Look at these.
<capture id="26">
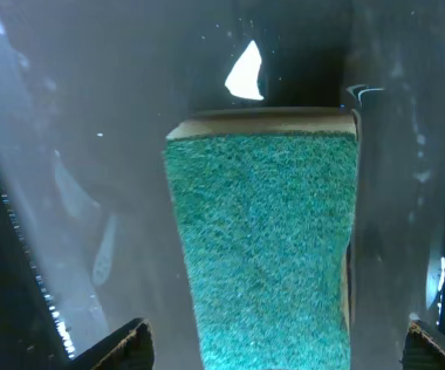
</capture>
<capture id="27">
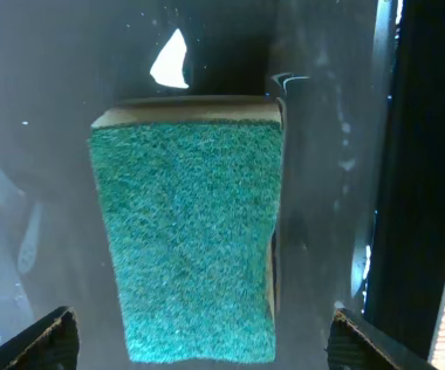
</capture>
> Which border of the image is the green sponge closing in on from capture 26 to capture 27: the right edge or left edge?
left edge
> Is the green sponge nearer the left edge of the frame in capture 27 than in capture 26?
yes
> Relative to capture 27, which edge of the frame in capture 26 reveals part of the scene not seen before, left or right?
left
